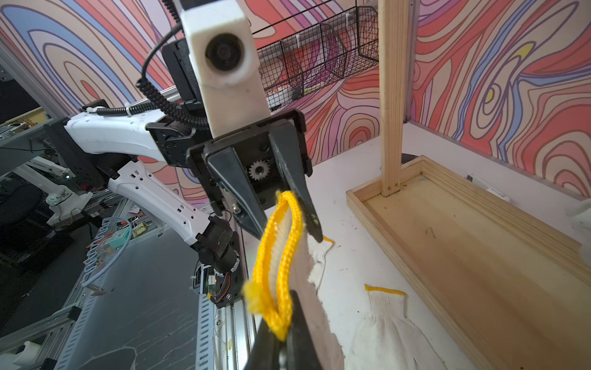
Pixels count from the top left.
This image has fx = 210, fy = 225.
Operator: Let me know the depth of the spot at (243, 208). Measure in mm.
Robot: About 161 millimeters.
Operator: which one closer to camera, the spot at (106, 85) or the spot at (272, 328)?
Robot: The spot at (272, 328).
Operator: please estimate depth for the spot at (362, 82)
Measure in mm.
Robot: About 730 millimeters.
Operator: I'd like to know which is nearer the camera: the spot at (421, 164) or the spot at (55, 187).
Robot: The spot at (421, 164).
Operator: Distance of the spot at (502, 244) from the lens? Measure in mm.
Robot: About 403 millimeters.
